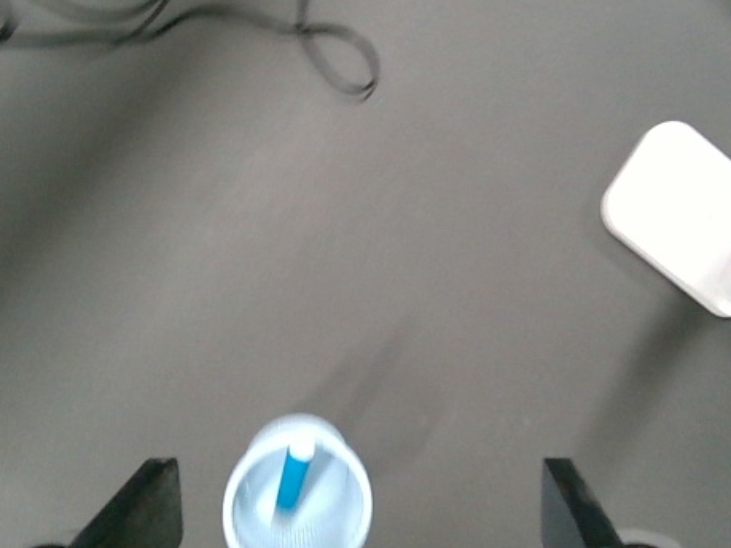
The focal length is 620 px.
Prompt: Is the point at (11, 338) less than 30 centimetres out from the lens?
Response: No

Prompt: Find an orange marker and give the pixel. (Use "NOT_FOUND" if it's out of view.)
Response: NOT_FOUND

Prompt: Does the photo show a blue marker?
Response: Yes

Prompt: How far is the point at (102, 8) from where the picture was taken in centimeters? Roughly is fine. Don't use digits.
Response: Forty-nine centimetres

